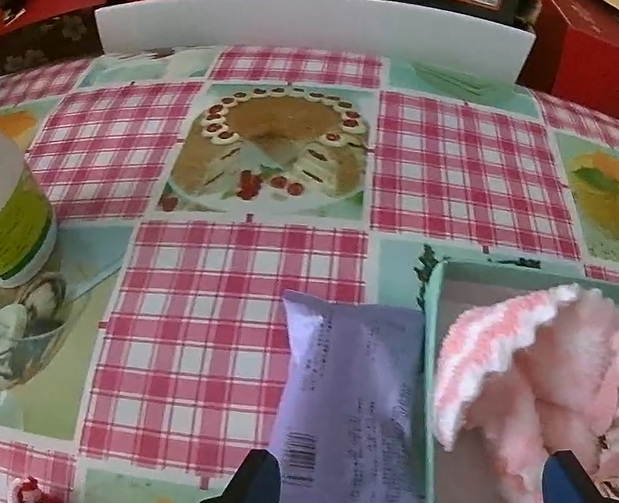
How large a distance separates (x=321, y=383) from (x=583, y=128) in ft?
0.939

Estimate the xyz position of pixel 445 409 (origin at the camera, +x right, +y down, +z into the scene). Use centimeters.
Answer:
(3.8, 4.5, 11.4)

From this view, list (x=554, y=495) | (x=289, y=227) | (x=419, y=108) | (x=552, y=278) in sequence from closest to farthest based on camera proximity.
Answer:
(x=554, y=495)
(x=552, y=278)
(x=289, y=227)
(x=419, y=108)

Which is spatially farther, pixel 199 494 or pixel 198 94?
pixel 198 94

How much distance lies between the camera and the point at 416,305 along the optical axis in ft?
0.645

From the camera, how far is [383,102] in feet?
0.916

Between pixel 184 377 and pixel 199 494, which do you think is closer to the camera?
pixel 199 494

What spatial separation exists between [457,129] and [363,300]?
14.4cm

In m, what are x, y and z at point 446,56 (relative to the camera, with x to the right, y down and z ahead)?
(0.108, -0.177, 0.344)

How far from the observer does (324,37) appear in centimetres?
35.0

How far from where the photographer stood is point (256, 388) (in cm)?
17.4

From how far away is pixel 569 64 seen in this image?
349mm

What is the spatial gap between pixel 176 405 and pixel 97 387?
0.042m

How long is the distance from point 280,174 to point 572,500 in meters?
0.210

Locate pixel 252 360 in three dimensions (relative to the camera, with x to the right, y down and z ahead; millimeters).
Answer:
(-25, 45, 181)

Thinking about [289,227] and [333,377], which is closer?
[333,377]

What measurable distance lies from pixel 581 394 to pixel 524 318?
4.4 cm

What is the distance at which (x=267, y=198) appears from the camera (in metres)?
0.231

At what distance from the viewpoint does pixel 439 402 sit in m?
0.119

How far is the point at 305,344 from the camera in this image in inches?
6.56

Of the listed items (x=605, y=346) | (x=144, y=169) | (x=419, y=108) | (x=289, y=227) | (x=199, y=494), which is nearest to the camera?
(x=605, y=346)

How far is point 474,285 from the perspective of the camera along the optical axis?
0.608 ft

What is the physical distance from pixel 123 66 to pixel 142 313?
0.230 meters
